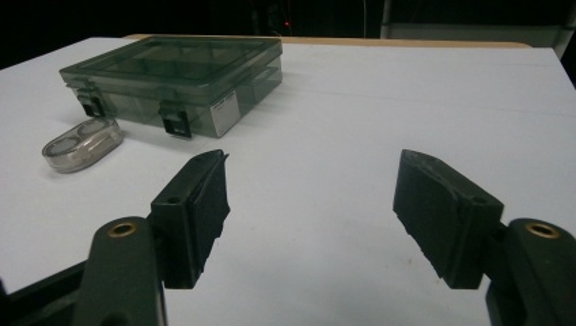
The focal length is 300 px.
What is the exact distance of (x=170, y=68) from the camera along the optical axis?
300 millimetres

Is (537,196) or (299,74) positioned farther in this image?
(299,74)

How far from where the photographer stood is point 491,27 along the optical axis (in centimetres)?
132.1

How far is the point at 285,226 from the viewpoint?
17.5 cm

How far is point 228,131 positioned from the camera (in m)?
0.267

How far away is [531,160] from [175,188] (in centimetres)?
22.9

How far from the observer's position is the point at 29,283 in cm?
16.2

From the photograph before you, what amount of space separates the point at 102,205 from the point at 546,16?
5.539 feet

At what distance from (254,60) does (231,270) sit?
0.195 metres

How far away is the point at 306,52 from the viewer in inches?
16.37

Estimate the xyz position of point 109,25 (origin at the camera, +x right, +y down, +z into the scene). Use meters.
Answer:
(-0.589, -0.455, 0.968)

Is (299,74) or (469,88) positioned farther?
(299,74)

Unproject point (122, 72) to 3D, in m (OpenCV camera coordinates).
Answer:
(-0.152, -0.083, 0.271)

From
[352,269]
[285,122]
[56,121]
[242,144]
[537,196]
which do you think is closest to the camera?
[352,269]

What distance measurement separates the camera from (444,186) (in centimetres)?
7.5

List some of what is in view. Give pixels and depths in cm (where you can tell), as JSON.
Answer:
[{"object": "pale label", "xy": [224, 112], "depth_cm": 25.4}, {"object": "box", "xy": [177, 75]}]

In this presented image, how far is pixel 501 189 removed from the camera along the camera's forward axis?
18.0 centimetres

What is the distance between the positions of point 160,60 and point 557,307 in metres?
0.351
